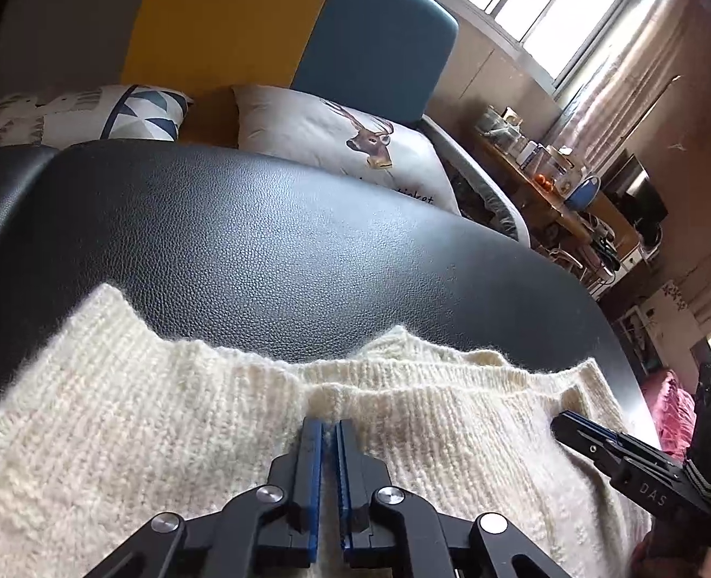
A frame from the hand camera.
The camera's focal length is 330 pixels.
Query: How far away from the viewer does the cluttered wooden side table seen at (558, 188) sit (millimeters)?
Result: Roughly 1256 millimeters from the viewpoint.
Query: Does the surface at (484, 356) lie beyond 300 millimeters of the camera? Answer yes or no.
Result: No.
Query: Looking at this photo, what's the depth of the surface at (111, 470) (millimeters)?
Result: I'd estimate 78 millimeters.
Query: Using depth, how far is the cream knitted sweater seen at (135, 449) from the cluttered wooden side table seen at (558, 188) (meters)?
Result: That's roughly 1.619 meters.
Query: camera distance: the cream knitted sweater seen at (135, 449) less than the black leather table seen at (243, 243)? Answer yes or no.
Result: Yes.
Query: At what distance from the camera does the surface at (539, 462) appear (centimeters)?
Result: About 15.3 centimeters from the camera.
